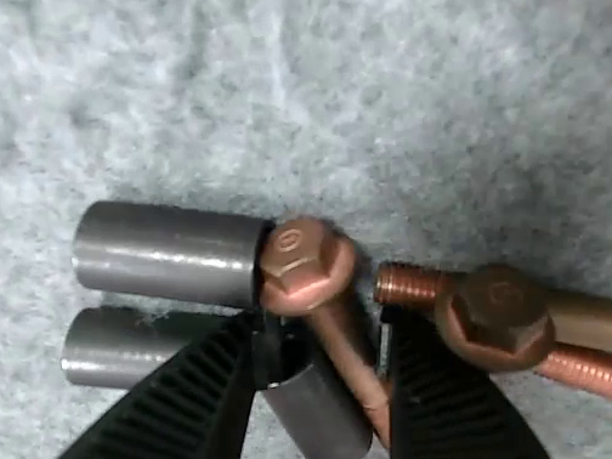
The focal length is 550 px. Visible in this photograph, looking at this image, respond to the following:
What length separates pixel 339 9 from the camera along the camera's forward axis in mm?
89

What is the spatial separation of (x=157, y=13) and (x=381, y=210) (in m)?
0.053

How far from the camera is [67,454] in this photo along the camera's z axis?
0.084 meters

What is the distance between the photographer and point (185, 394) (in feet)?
0.326

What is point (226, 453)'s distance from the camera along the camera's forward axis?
9.9 cm

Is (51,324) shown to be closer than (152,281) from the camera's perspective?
No

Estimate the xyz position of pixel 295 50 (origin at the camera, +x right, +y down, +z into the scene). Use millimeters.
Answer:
(-2, -30, 94)

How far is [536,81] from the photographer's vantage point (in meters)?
0.088

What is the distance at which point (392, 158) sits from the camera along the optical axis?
3.95 inches

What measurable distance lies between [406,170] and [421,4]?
0.028m

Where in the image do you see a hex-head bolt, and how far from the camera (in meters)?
(305,264), 0.100 meters

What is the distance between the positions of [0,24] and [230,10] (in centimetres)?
4.4

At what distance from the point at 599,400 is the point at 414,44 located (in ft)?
0.274

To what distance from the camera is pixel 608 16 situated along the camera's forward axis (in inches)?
3.18

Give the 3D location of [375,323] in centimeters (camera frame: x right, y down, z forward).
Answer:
(1.5, 2.1, 12.1)

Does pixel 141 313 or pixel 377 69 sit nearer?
pixel 377 69

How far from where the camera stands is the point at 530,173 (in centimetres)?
9.6

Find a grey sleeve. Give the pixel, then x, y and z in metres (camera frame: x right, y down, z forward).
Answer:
(317,409), at (0.002, 0.038, 0.116)
